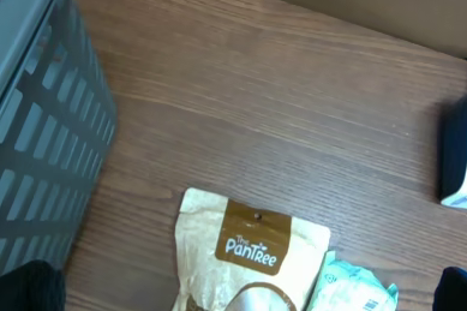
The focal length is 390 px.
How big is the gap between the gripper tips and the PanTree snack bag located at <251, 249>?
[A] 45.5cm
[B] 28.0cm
B
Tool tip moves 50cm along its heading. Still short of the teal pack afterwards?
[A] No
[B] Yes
A
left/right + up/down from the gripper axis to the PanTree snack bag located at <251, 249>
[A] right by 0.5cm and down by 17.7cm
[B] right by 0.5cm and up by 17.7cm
A
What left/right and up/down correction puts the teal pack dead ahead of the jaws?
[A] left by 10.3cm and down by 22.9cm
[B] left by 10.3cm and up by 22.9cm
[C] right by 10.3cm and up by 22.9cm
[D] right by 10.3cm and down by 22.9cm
D
